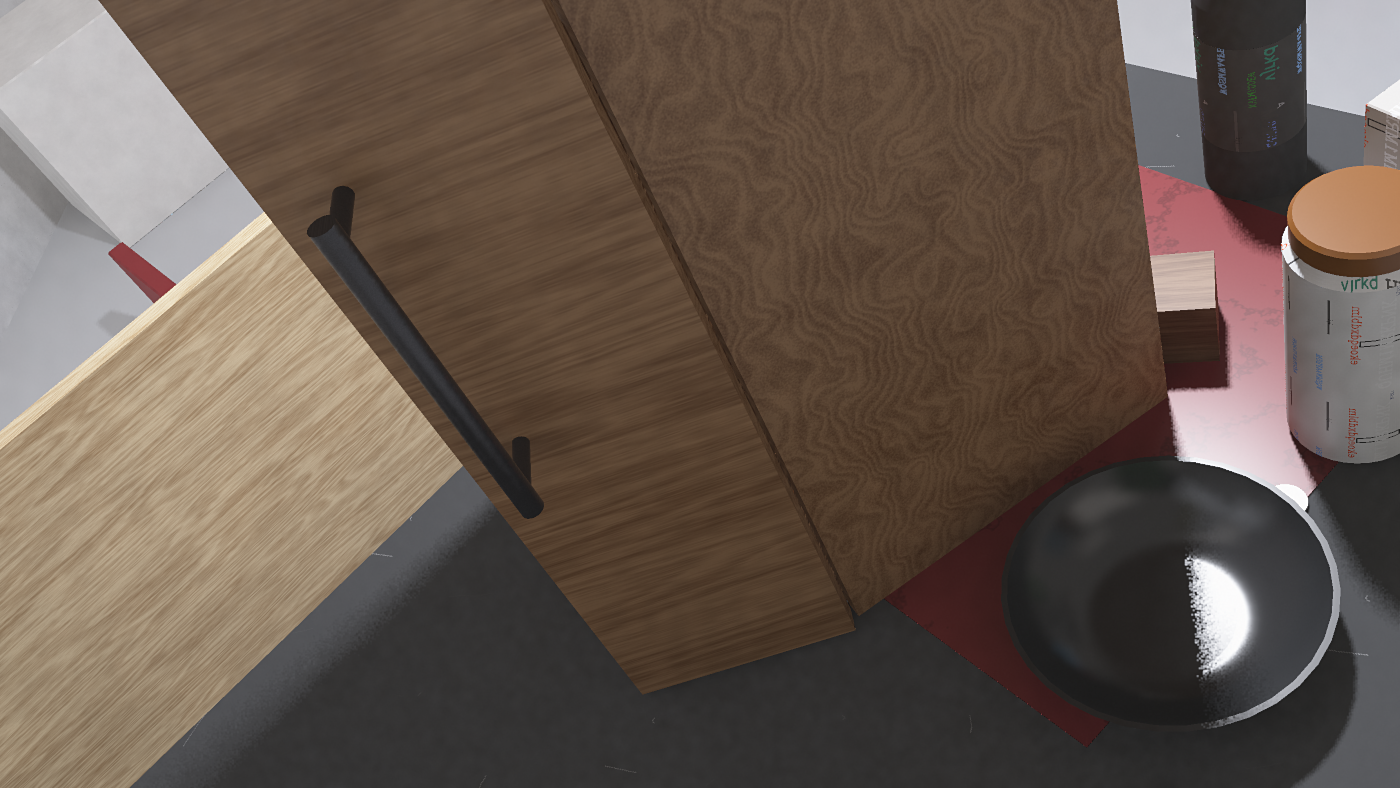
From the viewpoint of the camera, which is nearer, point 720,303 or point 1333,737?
point 720,303

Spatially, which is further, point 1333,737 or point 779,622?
point 779,622

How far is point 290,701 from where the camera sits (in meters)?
0.807

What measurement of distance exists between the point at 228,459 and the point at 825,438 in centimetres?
58.8

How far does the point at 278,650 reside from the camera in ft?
2.752

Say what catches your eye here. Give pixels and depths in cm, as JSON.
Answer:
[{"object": "block", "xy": [1187, 306], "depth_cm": 70.7}]

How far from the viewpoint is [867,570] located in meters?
0.684

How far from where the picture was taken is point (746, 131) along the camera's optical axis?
49.0 centimetres

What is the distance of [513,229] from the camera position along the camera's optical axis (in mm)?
477

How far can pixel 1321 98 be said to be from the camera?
83.60 inches

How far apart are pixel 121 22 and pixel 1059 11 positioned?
14.07 inches

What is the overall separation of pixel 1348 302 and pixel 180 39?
1.608ft

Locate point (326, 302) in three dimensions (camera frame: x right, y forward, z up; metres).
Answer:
(-0.296, 1.014, 0.073)

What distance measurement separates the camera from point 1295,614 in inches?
23.85

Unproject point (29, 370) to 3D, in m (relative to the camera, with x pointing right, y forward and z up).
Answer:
(-1.564, 2.982, 0.055)

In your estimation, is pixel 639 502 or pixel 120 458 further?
pixel 120 458

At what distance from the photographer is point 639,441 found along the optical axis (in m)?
0.568

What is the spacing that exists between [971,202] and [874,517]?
178 millimetres
